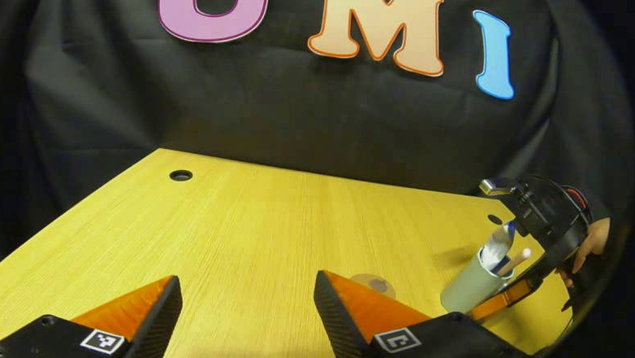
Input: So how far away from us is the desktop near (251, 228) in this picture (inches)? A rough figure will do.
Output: 17
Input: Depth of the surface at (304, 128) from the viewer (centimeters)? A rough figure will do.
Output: 63
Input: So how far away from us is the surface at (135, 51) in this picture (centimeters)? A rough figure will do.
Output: 46
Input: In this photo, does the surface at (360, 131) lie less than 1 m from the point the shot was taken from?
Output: yes
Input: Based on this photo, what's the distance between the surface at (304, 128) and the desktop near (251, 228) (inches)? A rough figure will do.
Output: 13
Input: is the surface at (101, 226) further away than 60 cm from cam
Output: no
